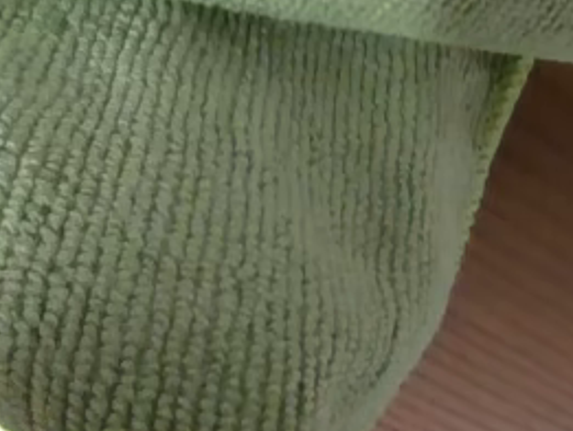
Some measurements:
How far off is pixel (x=163, y=188) from whoever took this picture?
[1] 1.5 inches
[2] 0.3 inches
[3] 0.7 inches
[4] 3.2 inches
-> 4
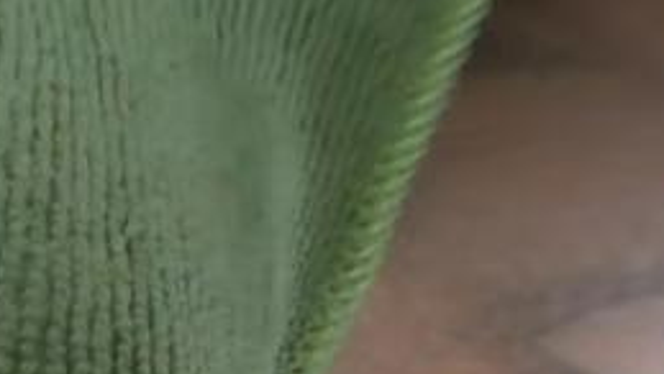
How far off is pixel (x=462, y=42) from whoever took this picture?
[1] 2.5 inches
[2] 8.7 inches
[3] 4.7 inches
[4] 1.3 inches
-> 3
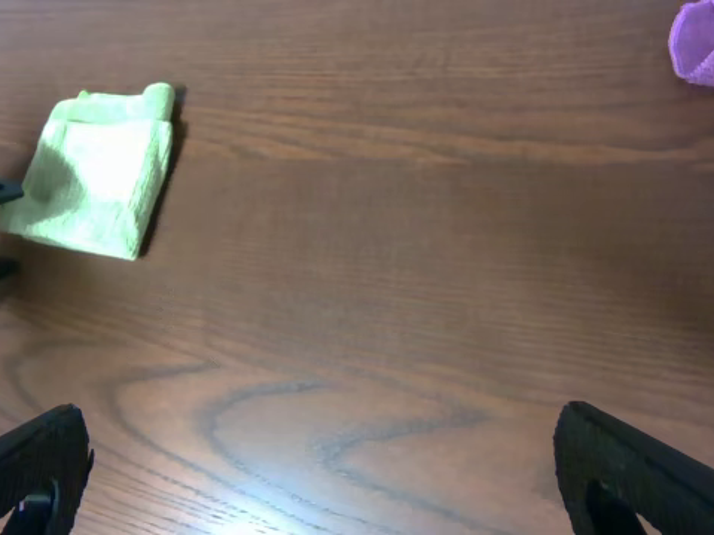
How far off is pixel (x=142, y=208) from whoever took this picture?
[1] 15.8 inches
[2] 7.2 inches
[3] 1.5 inches
[4] 3.3 inches
-> 1
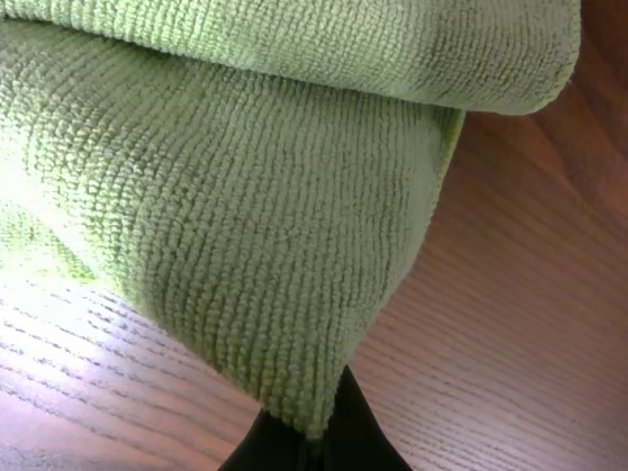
How far off is pixel (x=547, y=377) from whoever took this picture?
[1] 7.6 inches
[2] 4.6 inches
[3] 21.1 inches
[4] 12.7 inches
-> 1
